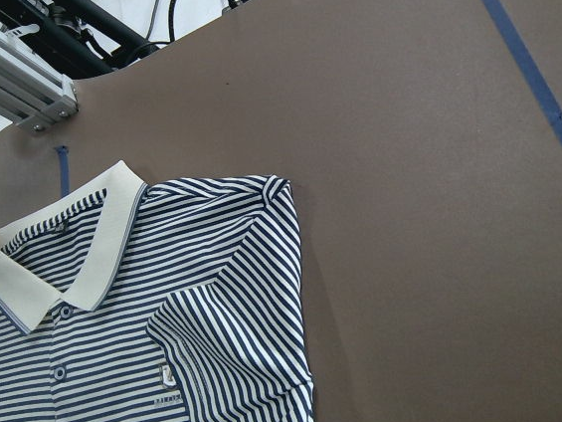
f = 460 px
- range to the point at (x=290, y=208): 34cm
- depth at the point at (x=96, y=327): 38cm
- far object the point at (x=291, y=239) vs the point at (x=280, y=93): the point at (x=280, y=93)
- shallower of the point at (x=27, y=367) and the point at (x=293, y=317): the point at (x=293, y=317)
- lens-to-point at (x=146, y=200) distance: 39cm
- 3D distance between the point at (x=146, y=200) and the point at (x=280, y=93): 14cm
